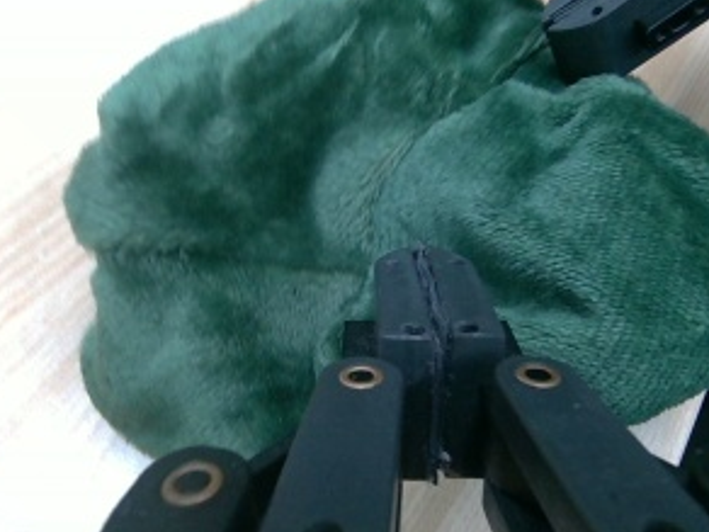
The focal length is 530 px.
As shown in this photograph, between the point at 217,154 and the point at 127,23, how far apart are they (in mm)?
128

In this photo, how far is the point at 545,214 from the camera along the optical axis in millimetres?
104

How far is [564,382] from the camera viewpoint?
69mm

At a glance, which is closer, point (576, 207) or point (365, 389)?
point (365, 389)

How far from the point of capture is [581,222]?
0.349ft

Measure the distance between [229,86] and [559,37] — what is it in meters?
0.085

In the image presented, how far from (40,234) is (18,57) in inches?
3.12

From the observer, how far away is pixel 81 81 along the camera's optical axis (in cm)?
19.7

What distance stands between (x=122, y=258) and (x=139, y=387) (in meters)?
0.031

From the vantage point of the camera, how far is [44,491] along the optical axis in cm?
13.7

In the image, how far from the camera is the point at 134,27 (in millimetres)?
213

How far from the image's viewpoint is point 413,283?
9.2 cm

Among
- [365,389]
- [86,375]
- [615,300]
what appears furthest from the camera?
[86,375]

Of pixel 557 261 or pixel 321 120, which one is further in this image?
pixel 321 120

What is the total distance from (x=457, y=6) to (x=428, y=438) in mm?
127

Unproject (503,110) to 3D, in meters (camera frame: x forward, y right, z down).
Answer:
(0.127, 0.036, -0.038)

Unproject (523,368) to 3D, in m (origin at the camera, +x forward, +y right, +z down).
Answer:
(0.072, 0.023, 0.014)

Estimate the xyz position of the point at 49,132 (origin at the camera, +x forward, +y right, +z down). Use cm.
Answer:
(18.5, -10.7, -4.7)

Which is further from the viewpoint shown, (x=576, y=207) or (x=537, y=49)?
(x=537, y=49)

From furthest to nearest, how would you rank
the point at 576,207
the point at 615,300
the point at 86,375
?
the point at 86,375 → the point at 576,207 → the point at 615,300

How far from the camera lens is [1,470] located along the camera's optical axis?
13.8 centimetres

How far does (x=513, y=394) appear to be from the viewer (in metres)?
0.067

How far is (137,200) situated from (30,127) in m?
0.096
